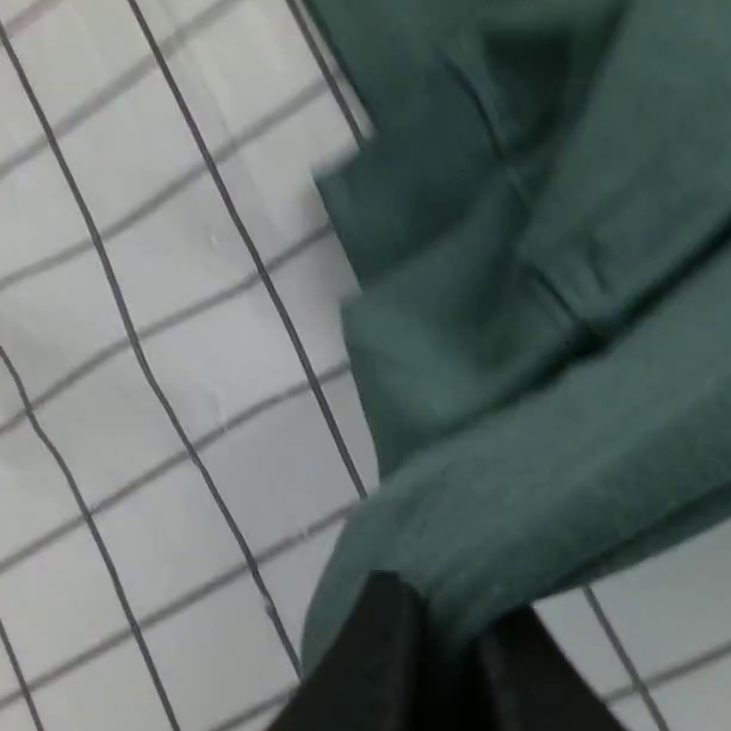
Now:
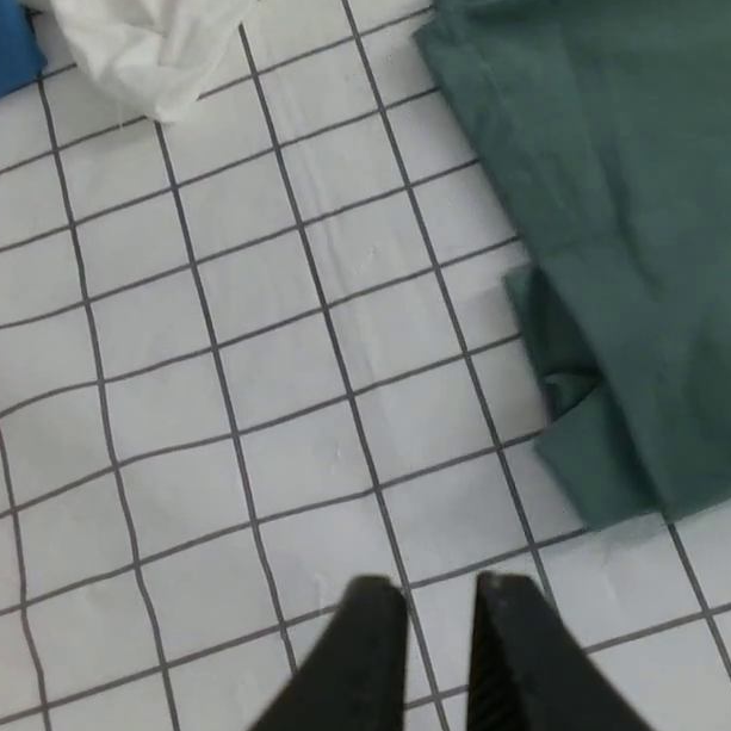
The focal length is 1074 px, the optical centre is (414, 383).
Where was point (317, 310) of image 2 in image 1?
[154, 68]
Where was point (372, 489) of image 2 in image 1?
[258, 275]
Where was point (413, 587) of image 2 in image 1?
[321, 382]
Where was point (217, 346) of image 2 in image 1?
[54, 136]
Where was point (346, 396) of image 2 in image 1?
[206, 166]
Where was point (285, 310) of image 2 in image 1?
[119, 76]
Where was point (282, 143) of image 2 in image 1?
out of view
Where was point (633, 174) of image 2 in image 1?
out of view
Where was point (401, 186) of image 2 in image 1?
out of view
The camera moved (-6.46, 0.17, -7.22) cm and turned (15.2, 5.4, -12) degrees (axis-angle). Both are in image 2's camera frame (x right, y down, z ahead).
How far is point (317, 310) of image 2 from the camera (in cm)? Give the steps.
Match in image 1: (154, 68)
Lens distortion: small
Corrected for the turn = (154, 68) rotated by (-15.2, -5.4, 12) degrees = (100, 300)
Disparity in x = 100 - 317 = -217 px
Pixels from centre = 100 - 414 = -314 px
Depth = (focal length × move right - pixels from centre × move ahead) / disparity = (1074 × (-6.46) - (-314) × (-7.22)) / (-217) = (-6938.04 - 2267.08) / (-217) = -9205.12 / (-217) = 42.4 cm
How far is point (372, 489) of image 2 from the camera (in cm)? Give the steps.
Match in image 1: (258, 275)
Lens distortion: small
Corrected for the turn = (258, 275) rotated by (-15.2, -5.4, 12) degrees = (148, 519)
Disparity in x = 148 - 372 = -224 px
Pixels from centre = 148 - 414 = -266 px
Depth = (focal length × move right - pixels from centre × move ahead) / disparity = (1074 × (-6.46) - (-266) × (-7.22)) / (-224) = (-6938.04 - 1920.52) / (-224) = -8858.56 / (-224) = 39.5 cm
